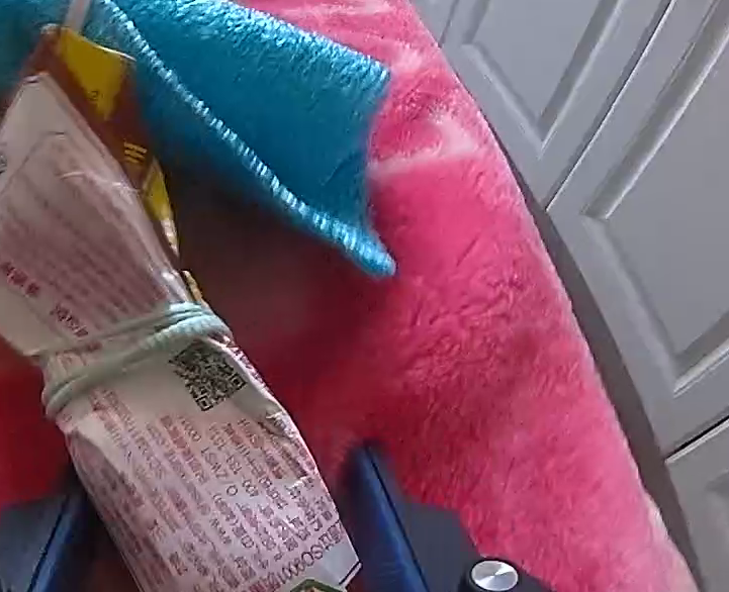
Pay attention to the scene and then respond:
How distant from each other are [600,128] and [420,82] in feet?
2.15

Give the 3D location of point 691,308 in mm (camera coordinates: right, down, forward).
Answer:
(392, 13, 664)

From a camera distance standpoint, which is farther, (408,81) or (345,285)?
(408,81)

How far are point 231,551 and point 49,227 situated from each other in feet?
0.20

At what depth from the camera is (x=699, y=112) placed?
0.61m

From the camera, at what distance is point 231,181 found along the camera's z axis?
12.7 cm

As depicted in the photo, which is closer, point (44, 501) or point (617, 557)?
point (44, 501)

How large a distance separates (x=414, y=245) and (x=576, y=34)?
0.75 meters

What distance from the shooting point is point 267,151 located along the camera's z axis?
0.14m

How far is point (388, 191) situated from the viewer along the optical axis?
17.0 cm

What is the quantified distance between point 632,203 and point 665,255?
3.23 inches

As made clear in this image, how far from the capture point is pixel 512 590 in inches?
3.06

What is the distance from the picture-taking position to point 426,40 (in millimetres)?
227

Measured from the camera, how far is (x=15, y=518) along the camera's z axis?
0.271 feet

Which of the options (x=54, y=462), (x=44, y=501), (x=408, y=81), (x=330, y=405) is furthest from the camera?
(x=408, y=81)

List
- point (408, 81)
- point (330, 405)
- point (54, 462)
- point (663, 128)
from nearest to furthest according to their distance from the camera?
point (54, 462) → point (330, 405) → point (408, 81) → point (663, 128)

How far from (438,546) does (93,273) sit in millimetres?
69

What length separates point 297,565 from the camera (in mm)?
92

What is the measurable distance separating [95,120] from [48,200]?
0.62 inches

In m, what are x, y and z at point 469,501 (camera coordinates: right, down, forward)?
(0.024, 0.043, 0.125)

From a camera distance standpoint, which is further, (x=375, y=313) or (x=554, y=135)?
(x=554, y=135)

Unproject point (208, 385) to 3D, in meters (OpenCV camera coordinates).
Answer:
(-0.024, 0.014, 0.095)

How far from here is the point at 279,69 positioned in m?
0.14
